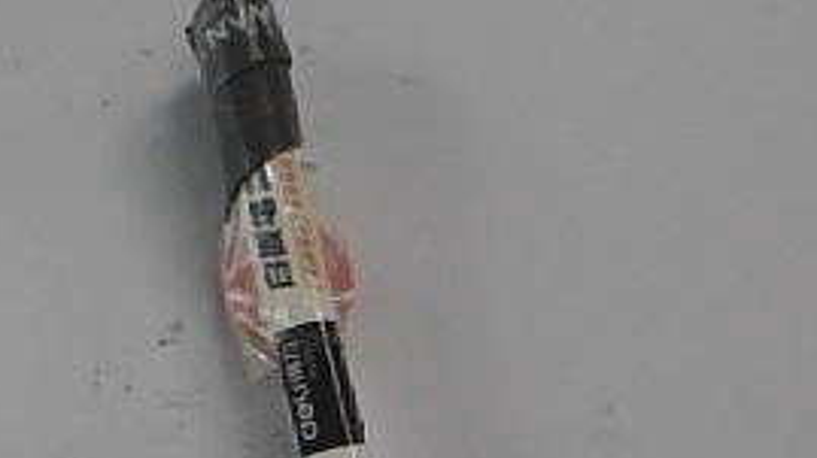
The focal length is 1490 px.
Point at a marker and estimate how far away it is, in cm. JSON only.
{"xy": [287, 274], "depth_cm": 32.1}
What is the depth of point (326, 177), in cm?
35.3
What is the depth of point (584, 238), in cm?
34.7
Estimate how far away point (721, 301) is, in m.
0.343
